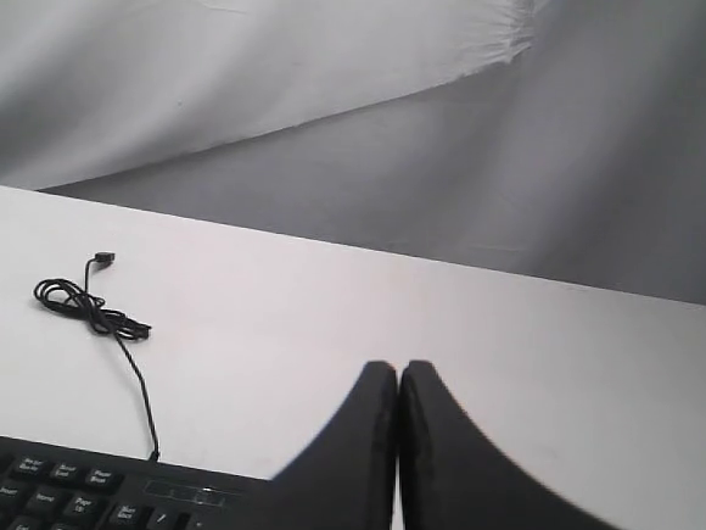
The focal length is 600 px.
1. Compute the distance between the fingertips and the keyboard at <85, 514>. (in mm)
around 257 mm
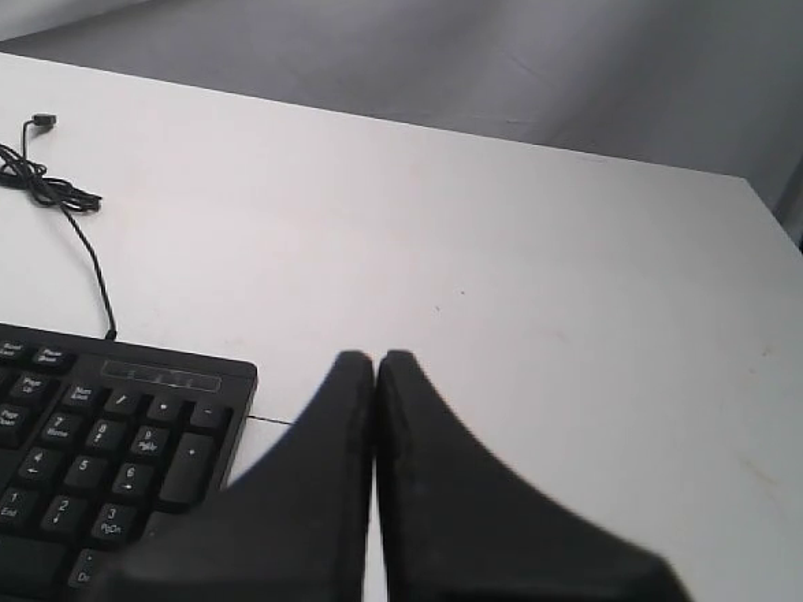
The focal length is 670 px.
2. Compute the distance between the fingertips and the keyboard at <71, 445>. (in mm)
around 214 mm
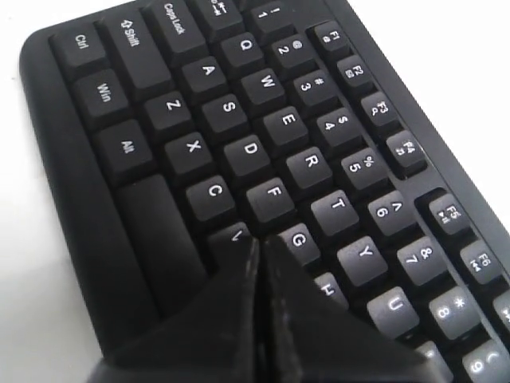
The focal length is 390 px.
3. Compute the distance between the fingertips and the keyboard at <201, 124>. (in mm)
around 65 mm
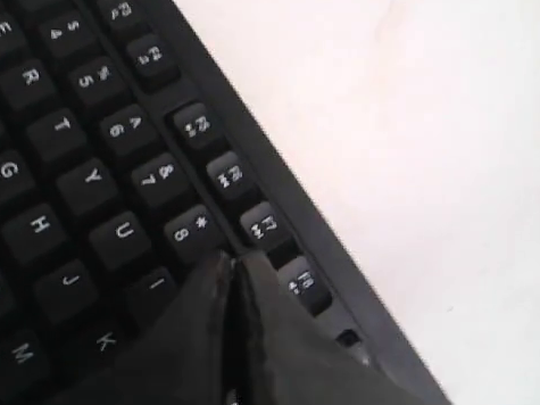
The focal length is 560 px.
4. Compute the distance between the fingertips and the keyboard at <58, 162>. (in mm)
around 76 mm
